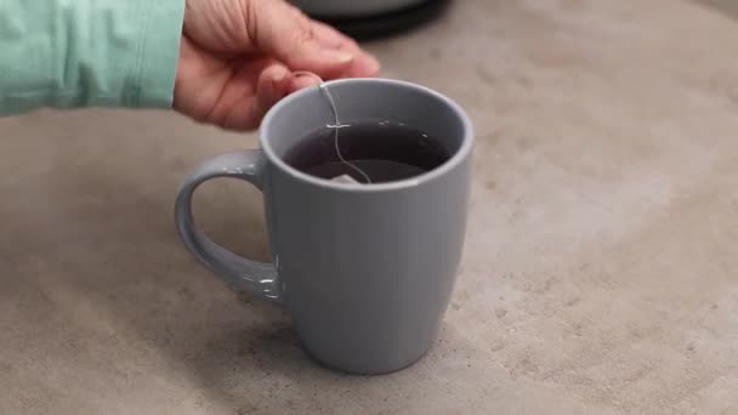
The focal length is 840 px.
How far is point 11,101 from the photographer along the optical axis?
515 millimetres

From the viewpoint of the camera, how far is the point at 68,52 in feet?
1.65

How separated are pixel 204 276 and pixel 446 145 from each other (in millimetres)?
190

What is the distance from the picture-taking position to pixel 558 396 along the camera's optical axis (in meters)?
0.46

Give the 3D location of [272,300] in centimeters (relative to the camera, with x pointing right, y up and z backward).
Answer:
(-6, -5, -48)

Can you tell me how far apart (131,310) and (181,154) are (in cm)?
17

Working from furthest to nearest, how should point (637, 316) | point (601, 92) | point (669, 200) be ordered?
point (601, 92) → point (669, 200) → point (637, 316)

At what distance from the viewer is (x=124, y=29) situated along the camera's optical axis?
499mm

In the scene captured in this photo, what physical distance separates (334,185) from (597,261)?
9.2 inches

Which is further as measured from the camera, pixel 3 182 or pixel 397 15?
pixel 397 15

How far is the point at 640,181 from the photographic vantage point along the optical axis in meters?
0.62

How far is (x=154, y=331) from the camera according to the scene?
51cm

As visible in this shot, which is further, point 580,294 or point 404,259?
point 580,294

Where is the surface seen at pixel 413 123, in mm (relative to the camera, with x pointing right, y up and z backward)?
(25, 48, -476)

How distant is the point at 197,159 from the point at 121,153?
61mm

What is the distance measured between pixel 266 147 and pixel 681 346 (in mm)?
266

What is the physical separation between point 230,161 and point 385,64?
35 cm

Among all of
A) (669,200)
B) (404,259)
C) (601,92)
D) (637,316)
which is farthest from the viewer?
(601,92)

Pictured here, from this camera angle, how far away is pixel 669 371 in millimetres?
472

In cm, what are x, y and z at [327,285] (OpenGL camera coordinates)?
(-2, -4, -43)

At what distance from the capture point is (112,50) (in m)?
0.50

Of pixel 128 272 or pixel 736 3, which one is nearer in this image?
pixel 128 272

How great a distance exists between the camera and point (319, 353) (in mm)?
475
